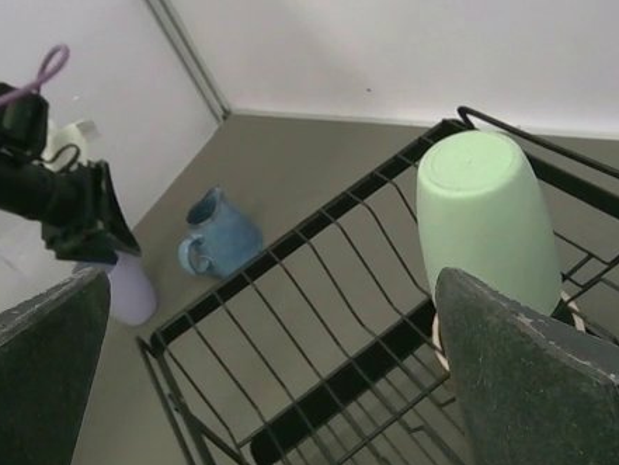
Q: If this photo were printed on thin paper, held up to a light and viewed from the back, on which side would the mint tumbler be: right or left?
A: Left
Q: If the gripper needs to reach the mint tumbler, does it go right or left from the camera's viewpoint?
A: Right
